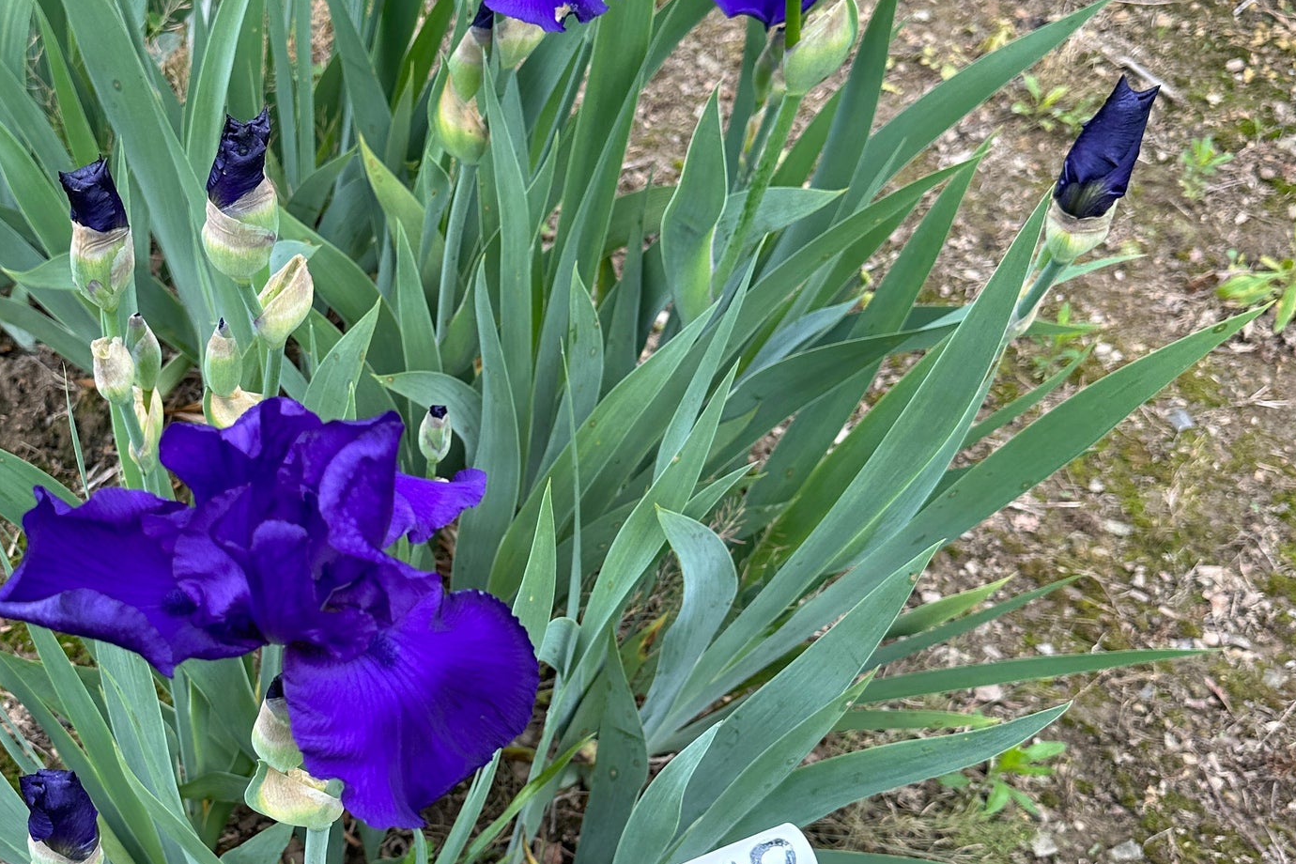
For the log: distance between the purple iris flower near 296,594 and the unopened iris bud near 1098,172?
approx. 410 millimeters
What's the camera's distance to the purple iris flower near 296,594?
approx. 522 millimeters
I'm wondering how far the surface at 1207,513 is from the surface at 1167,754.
approx. 204 millimeters
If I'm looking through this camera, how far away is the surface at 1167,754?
approx. 1114 millimeters
